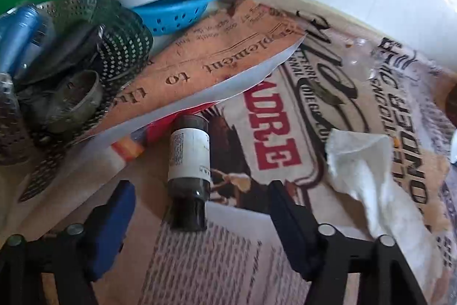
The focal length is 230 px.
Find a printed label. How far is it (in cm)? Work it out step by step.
Position in the image: (190, 143)
Edge pixels: (170, 153), (209, 155)
Size in the image = √((209 − 170)² + (155 − 153)²) = 39 px
Real size ≈ 2.4 cm
Distance = focal length × real size ÷ size in the image = 230 × 2.4 ÷ 39 = 14.2 cm
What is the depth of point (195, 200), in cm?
12.4
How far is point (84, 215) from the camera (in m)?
0.121
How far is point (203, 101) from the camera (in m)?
0.173
